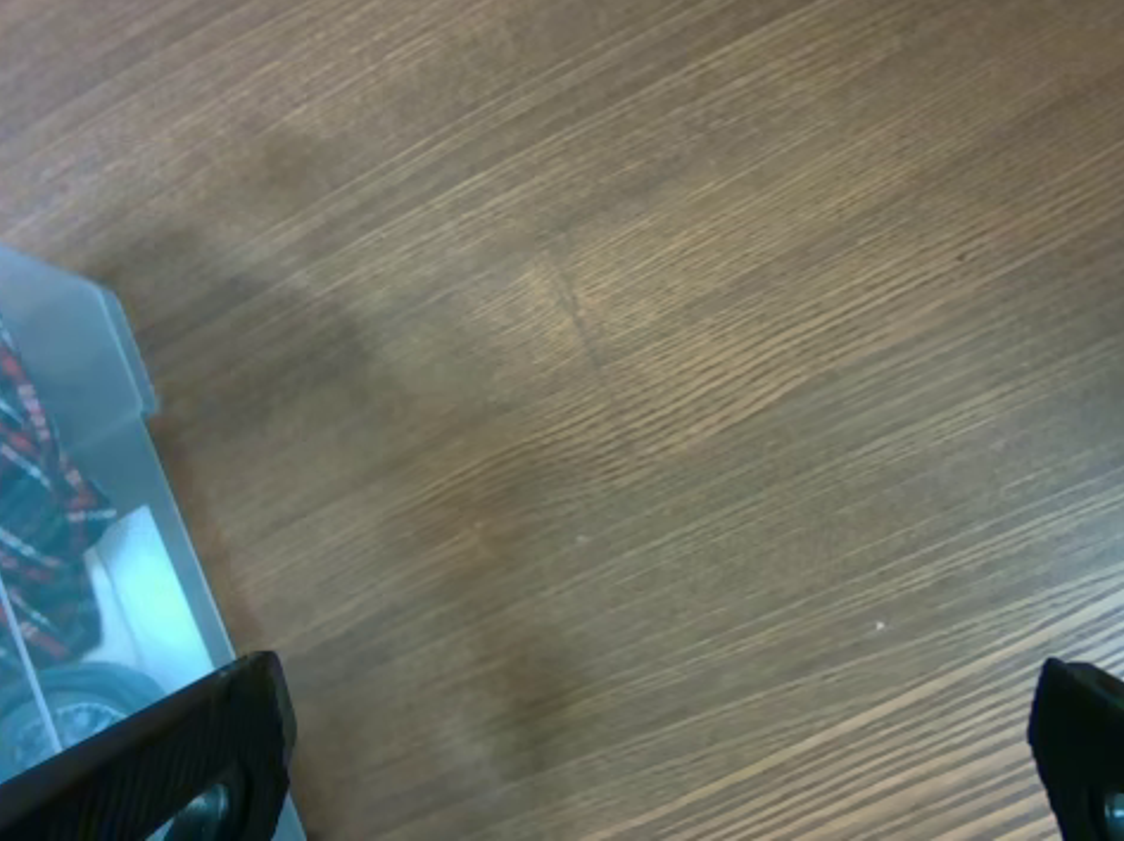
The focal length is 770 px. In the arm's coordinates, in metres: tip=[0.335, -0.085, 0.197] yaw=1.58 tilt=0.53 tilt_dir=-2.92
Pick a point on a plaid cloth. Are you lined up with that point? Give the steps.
Plaid cloth: at (46, 509)
Where the gripper would land: (747, 547)
Error right in the picture ≈ -0.250 m
Error up in the picture ≈ 0.013 m
Picture right, in the arm's axes = (cos(yaw), sin(yaw)) = (cos(1.58), sin(1.58)) = (-0.009, 1.000)
Picture up, in the arm's axes = (-sin(yaw), cos(yaw)) = (-1.000, -0.009)
Move = error right × picture right + error up × picture up = -0.250 × (-0.009, 1.000) + 0.013 × (-1.000, -0.009) = (-0.011, -0.250) m
New position = tip + move = (0.335, -0.085) + (-0.011, -0.250) = (0.324, -0.335) m
Length of the move = √((-0.011)² + (-0.250)²) = 0.250 m
Lined up (within 0.02 m)? 0.250 ≥ 0.02, so no
